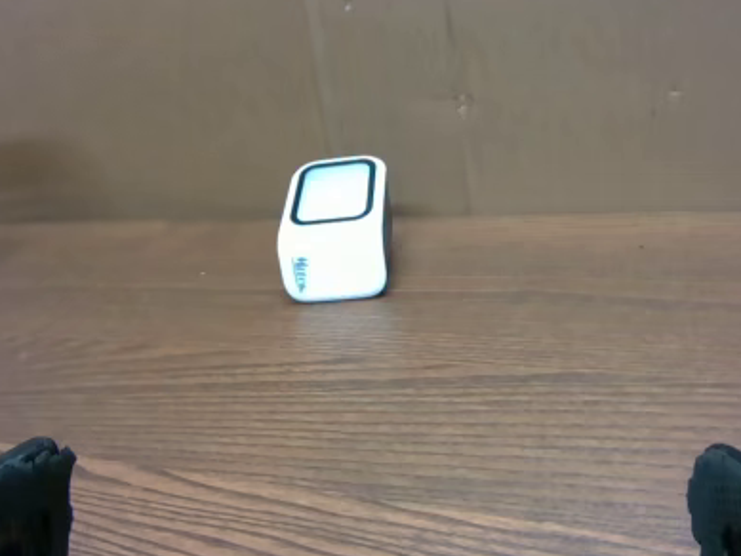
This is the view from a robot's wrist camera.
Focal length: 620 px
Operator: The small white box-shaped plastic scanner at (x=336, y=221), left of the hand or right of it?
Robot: Left for the small white box-shaped plastic scanner at (x=336, y=221).
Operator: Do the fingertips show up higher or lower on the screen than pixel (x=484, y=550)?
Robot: The fingertips are higher in the camera image.
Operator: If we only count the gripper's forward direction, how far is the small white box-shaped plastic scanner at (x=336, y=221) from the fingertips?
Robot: Around 40.7 cm to go.
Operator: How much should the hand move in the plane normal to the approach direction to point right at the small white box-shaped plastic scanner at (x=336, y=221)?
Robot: Aligning the claw with the small white box-shaped plastic scanner at (x=336, y=221) in the gripper's frame takes 5.3 cm left and 12.5 cm down.
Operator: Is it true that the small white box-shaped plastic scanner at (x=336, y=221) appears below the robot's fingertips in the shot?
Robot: No.
